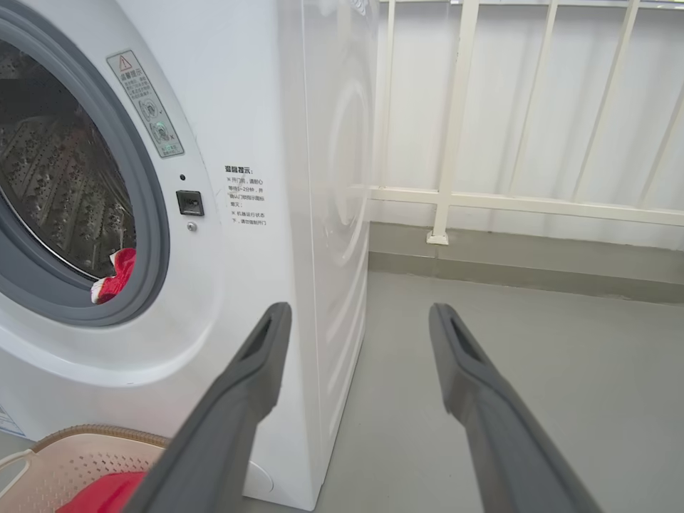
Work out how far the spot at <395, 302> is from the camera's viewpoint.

41.5 in

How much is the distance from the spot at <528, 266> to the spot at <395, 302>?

17.8 in

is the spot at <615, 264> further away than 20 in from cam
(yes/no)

Yes

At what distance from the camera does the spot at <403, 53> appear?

45.4 in

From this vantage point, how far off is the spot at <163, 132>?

11.8 in

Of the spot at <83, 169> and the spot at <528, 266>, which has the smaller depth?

The spot at <83, 169>

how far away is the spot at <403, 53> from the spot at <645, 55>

27.8 in

